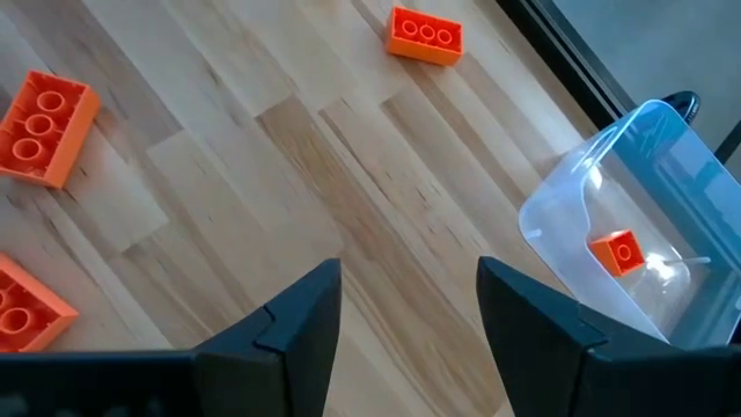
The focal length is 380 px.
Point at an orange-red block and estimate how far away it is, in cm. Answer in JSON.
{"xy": [616, 249], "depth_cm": 31.6}
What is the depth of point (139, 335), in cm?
22.6
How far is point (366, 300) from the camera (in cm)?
27.2
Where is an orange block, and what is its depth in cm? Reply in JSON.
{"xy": [48, 122], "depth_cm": 22.2}
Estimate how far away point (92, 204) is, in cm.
23.4
